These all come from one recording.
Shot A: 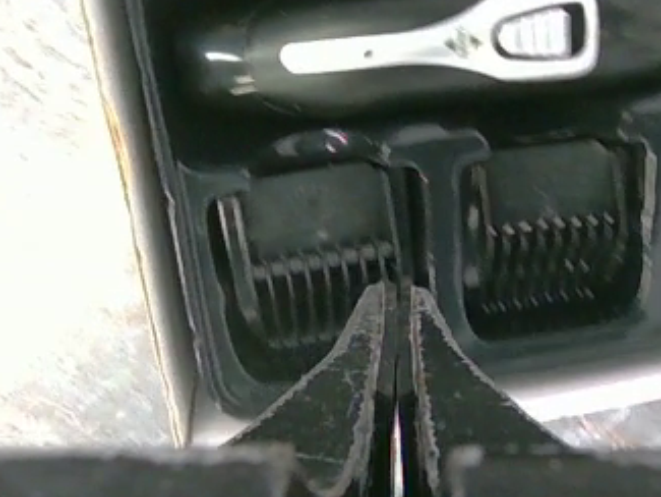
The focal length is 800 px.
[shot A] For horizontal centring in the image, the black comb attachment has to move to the left.
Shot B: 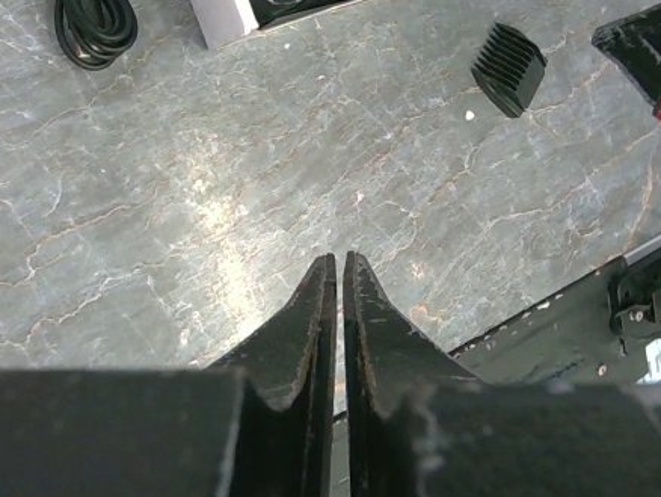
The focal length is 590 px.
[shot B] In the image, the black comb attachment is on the right.
